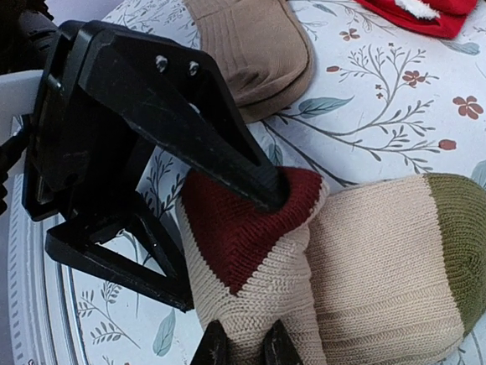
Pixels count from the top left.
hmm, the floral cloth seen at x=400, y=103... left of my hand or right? right
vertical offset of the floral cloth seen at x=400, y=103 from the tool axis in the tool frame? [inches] 3 up
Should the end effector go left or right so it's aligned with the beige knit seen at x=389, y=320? right
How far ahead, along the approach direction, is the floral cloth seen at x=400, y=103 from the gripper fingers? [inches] 3
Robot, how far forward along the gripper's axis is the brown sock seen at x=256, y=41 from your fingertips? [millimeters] 154
